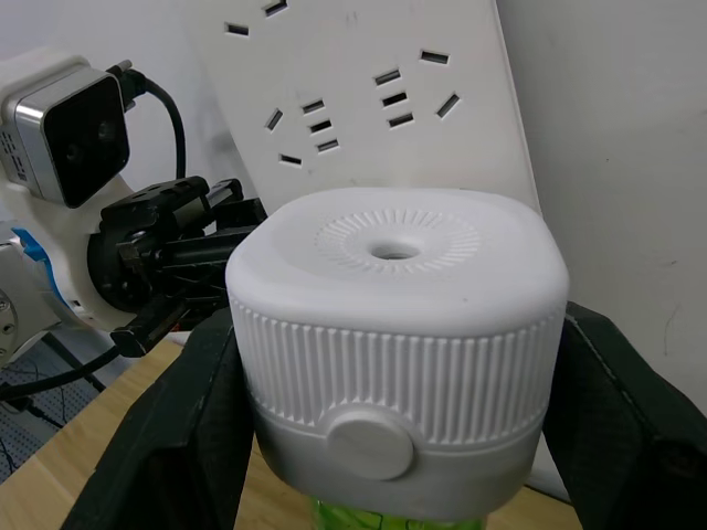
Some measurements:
Operator: Measure the spot at pixel (347,448) to the spot at pixel (357,95), straight line. [centimetres]
Robot: 8.4 cm
Operator: Would you say the spot at pixel (620,410) lies more than 10 cm from where the camera is? Return a boolean.
Robot: False
Operator: Where along the depth axis is the spot at pixel (357,95), counting from the camera? [centimetres]
Robot: 11.0 cm
Operator: which one is more distant the spot at pixel (149,273) or the spot at pixel (482,258)
Robot: The spot at pixel (149,273)
Operator: Guess how far the spot at pixel (347,448) is from the lens. [centimetres]
Robot: 6.7 cm
Operator: Check which of the spot at pixel (322,53) and the spot at pixel (610,382) is farther from the camera.
Robot: The spot at pixel (322,53)
Operator: Please compute the straight-line distance between the spot at pixel (482,258) and the spot at pixel (149,273). [centimetres]
Robot: 13.7 cm
Operator: Based on this photo, what's the distance between the spot at pixel (610,382) and the spot at pixel (322,53)? [centimetres]
Robot: 9.5 cm
